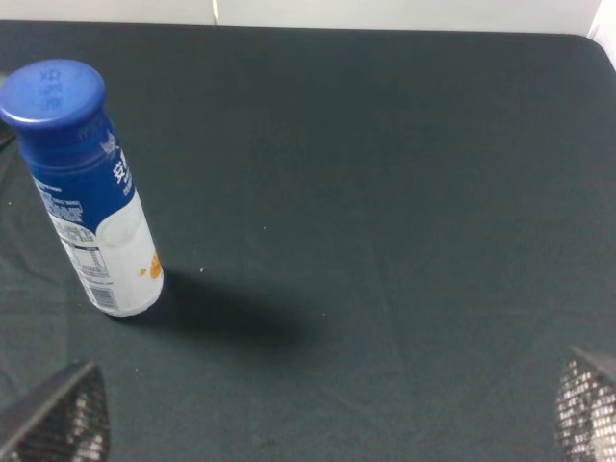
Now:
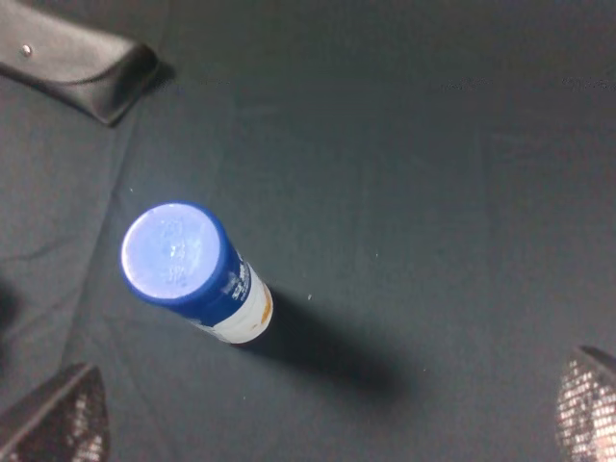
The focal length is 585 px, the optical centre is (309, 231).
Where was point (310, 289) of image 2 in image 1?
[202, 263]
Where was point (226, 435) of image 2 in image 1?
[114, 408]
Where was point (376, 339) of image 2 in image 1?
[274, 296]
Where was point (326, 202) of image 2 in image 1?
[211, 192]
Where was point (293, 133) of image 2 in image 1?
[173, 144]
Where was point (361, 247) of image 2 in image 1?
[249, 224]
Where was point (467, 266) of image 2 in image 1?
[351, 228]
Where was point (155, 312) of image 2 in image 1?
[28, 300]
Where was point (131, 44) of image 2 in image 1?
hidden
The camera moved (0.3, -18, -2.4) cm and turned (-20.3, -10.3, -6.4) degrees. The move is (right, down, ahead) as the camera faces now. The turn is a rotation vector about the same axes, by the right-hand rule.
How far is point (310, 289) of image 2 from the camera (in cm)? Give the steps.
Match in image 1: (202, 263)
Lens distortion: small
Without the rotation = (202, 263) rotated by (20.3, 10.3, 6.4) degrees = (316, 45)
Parallax in y = 45 - 289 = -244 px
Pixels from centre = 45 - 231 = -186 px
Depth = (focal length * move down - pixels from centre * move ahead) / parallax = (585 * (-18) - (-186) * (-2.4)) / (-244) = (-10530 - 446.4) / (-244) = -10976.4 / (-244) = 45.0 cm
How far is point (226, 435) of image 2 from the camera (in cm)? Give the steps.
Match in image 1: (114, 408)
Lens distortion: small
Without the rotation = (114, 408) rotated by (20.3, 10.3, 6.4) degrees = (225, 177)
Parallax in y = 177 - 435 = -258 px
Pixels from centre = 177 - 231 = -54 px
Depth = (focal length * move down - pixels from centre * move ahead) / parallax = (585 * (-18) - (-54) * (-2.4)) / (-258) = (-10530 - 129.6) / (-258) = -10659.6 / (-258) = 41.3 cm
